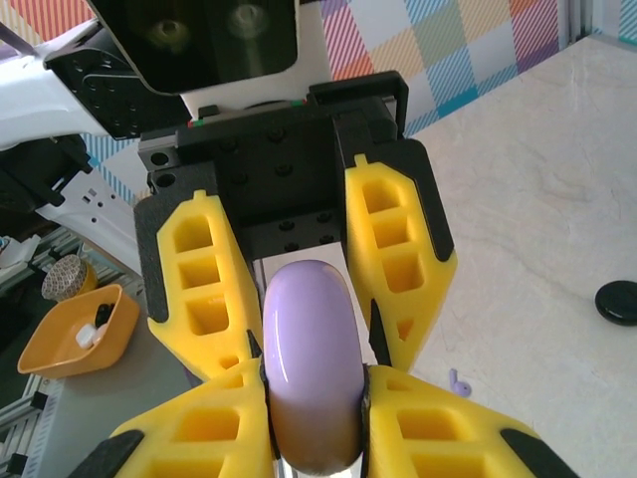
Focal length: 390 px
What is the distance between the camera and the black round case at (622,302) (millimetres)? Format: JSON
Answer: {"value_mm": 389}
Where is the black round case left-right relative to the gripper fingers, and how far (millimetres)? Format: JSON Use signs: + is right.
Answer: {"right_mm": 308}
